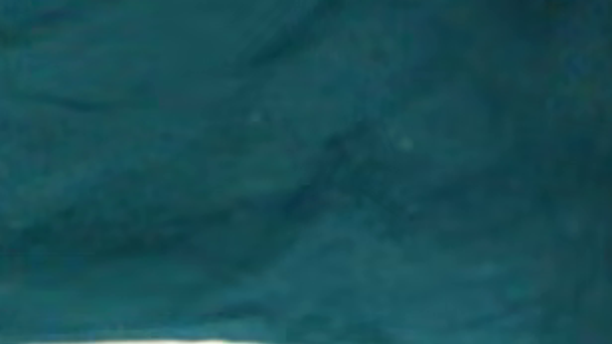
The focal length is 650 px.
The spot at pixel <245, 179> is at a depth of 193 mm.
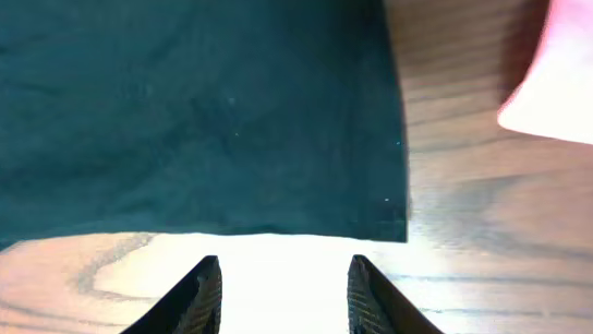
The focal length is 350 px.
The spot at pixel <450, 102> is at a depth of 149 mm.
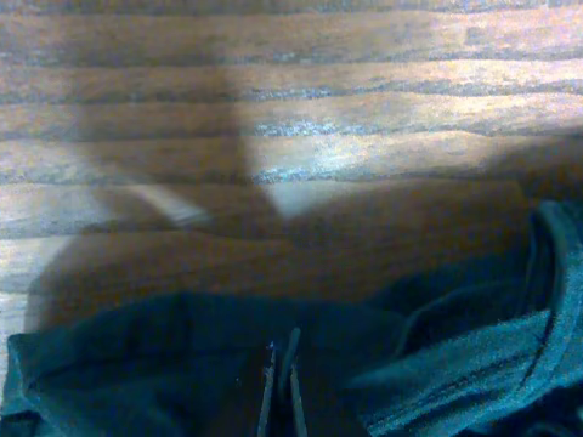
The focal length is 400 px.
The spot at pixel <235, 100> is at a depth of 111 mm.
